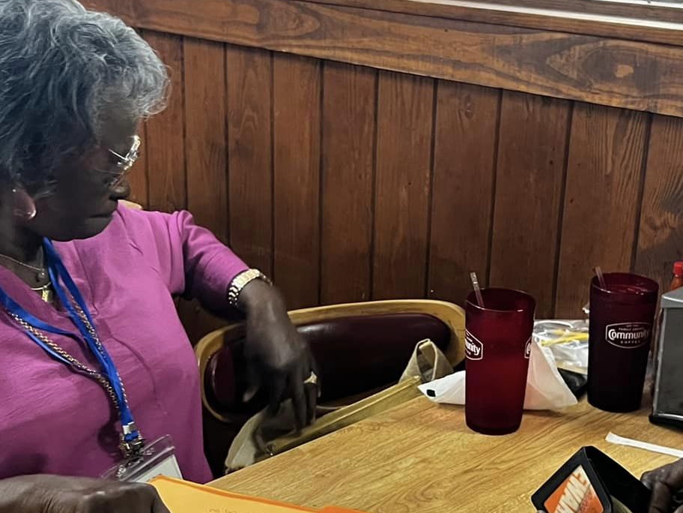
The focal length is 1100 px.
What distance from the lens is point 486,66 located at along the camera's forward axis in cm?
197

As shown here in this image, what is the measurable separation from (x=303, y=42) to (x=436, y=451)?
1.13 metres

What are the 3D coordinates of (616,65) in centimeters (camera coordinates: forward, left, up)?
(176, -45, 31)

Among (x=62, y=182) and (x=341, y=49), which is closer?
(x=62, y=182)

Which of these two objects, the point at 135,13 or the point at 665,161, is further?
the point at 135,13

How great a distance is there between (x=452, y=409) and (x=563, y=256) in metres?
0.48

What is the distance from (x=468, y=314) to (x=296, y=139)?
102 cm

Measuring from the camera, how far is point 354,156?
7.59 ft

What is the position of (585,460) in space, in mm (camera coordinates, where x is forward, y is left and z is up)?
(1125, -255, -214)

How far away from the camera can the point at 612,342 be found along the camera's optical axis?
61.9 inches

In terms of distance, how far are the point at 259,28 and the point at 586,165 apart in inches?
34.5

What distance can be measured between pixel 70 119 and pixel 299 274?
1.11 meters

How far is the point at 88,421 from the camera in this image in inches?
58.7

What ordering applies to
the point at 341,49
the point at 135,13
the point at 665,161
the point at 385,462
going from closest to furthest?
the point at 385,462 → the point at 665,161 → the point at 341,49 → the point at 135,13

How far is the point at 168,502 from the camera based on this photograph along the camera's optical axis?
52.2 inches

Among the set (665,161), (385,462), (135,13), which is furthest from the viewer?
(135,13)

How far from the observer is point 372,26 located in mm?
2172

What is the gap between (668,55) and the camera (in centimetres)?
169

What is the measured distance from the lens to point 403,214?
7.36 feet

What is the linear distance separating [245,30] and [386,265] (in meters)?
0.61

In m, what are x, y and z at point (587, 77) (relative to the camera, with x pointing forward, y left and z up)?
(1.81, -0.41, 0.30)

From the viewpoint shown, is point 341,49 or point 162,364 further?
point 341,49

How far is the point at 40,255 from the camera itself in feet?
5.19
